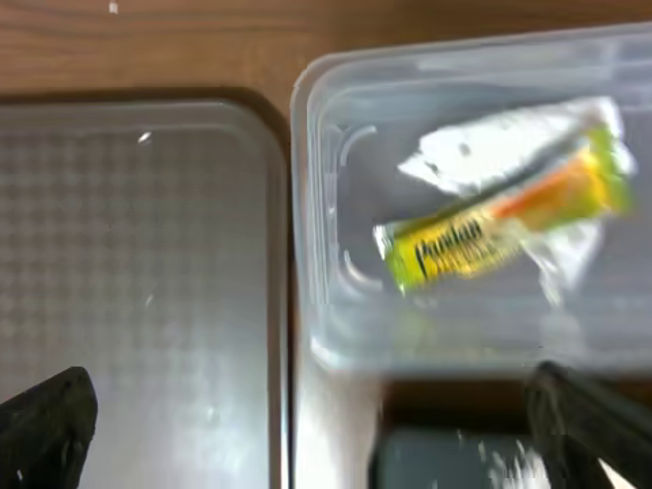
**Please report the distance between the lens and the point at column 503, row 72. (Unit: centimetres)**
27.4 centimetres.

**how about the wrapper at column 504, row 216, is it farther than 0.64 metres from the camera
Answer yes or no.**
No.

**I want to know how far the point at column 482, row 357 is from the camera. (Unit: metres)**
0.289 metres.

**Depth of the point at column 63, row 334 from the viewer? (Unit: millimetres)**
299 millimetres.

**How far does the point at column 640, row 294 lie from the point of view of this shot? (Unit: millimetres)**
281 millimetres.

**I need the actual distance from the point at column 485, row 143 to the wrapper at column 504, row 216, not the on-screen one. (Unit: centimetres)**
4.3 centimetres.

